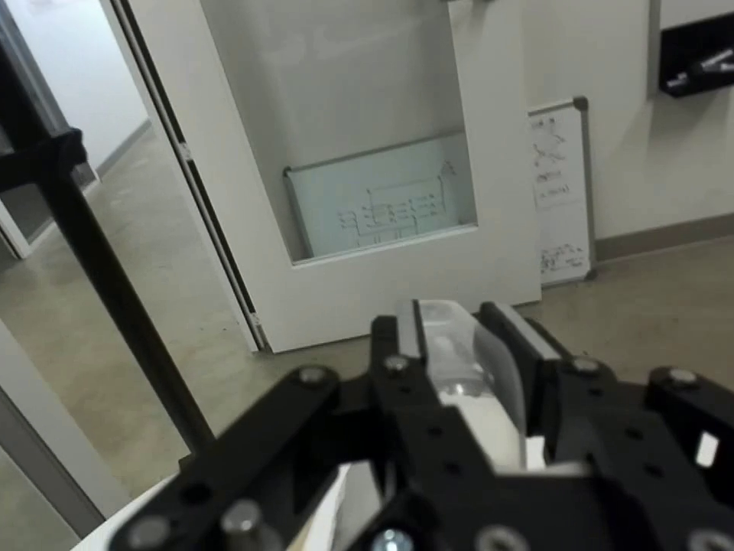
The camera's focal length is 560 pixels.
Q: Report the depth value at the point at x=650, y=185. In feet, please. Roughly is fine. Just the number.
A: 6
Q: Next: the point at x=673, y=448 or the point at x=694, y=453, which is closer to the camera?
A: point at x=673, y=448
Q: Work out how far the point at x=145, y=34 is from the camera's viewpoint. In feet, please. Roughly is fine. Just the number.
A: 5
